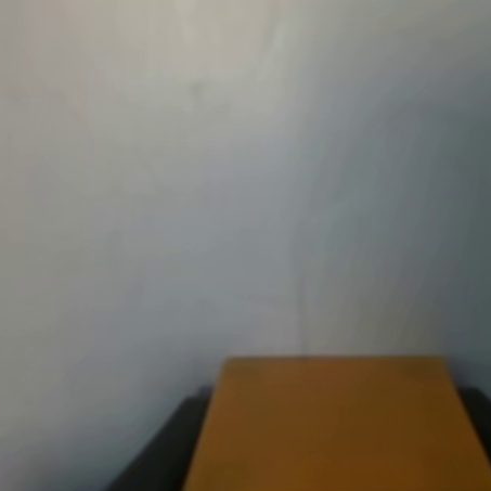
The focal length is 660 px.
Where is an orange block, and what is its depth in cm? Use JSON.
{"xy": [308, 438], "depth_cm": 10.6}
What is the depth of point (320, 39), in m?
0.107
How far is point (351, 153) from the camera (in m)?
0.112
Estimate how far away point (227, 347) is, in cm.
12.4
